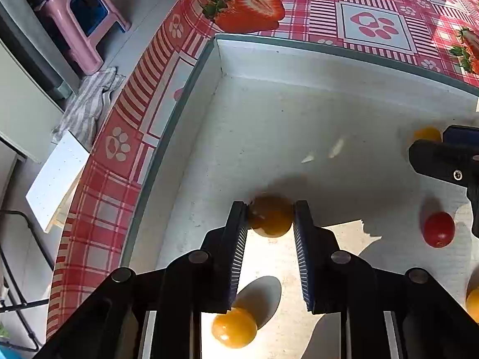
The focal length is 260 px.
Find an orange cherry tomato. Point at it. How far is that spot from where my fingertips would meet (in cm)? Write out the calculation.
Where the fingertips would meet: pixel (270, 209), depth: about 13.1 cm
Orange cherry tomato: pixel (270, 217), depth: about 11.4 cm
Ahead = object depth - fingertip depth = 11.4 - 13.1 = -1.7 cm
Right of the fingertips: about 0.0 cm
Down from the fingertips: about -0.1 cm
Straight-line distance = sqrt(ahead^2 + right^2 + down^2) = sqrt((-1.7)^2 + 0.0^2 + (-0.1)^2) = 1.7 cm
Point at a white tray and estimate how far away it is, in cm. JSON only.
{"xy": [310, 59], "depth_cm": 15.3}
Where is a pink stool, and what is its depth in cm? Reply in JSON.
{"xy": [82, 14], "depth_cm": 84.5}
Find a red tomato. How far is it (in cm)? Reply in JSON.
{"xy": [439, 229], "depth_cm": 10.7}
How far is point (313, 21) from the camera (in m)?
0.214
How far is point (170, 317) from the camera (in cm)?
5.0
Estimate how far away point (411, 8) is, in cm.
23.2
